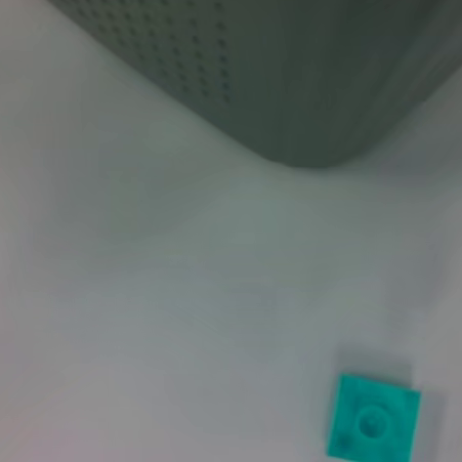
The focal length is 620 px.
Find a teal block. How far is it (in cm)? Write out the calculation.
Position in the image: (373, 417)
Edges: (330, 413), (416, 429)
Apparent size = sqrt((416 - 330)^2 + (429 - 413)^2) = 87 px
Real size ≈ 3.5 cm
Distance = focal length * real size / apparent size = 620 * 3.5 / 87 = 24.9 cm
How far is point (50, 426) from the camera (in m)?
0.262
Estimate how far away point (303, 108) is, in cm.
18.7
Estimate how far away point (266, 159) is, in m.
0.283
